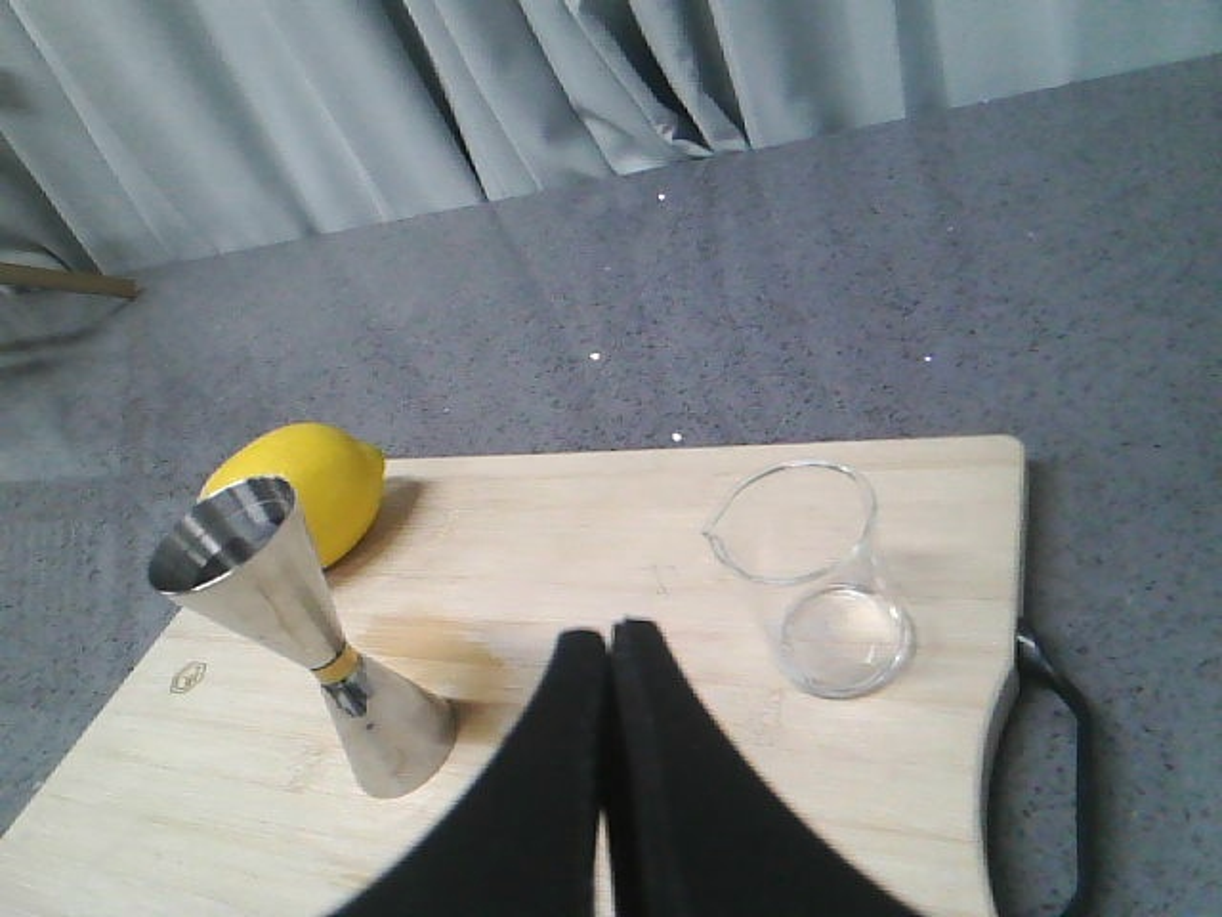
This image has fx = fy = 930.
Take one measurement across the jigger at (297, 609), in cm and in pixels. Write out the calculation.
Physical span ≈ 12.2 cm
Endpoints: (193, 509), (448, 754)
Span in the image = √((448 - 193)² + (754 - 509)²) = 354 px
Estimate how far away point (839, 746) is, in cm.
28.1
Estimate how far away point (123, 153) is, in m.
0.861
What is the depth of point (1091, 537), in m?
0.325
